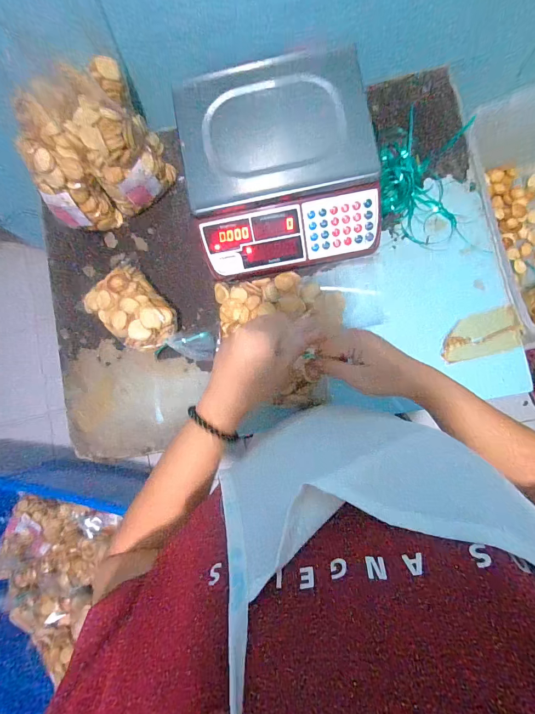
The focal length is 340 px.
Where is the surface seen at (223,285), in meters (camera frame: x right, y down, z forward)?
(-0.077, -0.124, 0.582)

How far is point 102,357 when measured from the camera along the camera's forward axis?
0.628 meters

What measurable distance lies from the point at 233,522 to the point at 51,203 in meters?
0.590

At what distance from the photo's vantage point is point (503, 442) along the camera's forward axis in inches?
13.04

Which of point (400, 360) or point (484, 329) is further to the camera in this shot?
point (484, 329)

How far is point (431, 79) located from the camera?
606mm

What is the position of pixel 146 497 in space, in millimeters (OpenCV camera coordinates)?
(-126, 145, 348)

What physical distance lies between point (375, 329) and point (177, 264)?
1.284 ft

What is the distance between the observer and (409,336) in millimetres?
578

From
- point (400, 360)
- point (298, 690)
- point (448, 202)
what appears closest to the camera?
point (298, 690)

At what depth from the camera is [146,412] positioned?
615mm

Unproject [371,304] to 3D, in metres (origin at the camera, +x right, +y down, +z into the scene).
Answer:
(0.182, -0.092, 0.589)

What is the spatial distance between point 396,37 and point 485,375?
611mm

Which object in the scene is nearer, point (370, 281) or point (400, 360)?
point (400, 360)

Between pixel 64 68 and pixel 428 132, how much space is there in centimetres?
60.3

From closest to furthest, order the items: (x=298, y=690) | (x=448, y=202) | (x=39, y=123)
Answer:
(x=298, y=690), (x=39, y=123), (x=448, y=202)

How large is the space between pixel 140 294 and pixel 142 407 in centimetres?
21.0

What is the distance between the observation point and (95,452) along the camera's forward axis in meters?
0.614

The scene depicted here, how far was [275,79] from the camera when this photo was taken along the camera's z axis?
1.792 feet

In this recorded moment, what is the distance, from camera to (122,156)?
0.495 metres

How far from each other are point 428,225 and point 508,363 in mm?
272

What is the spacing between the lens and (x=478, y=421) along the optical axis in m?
0.341
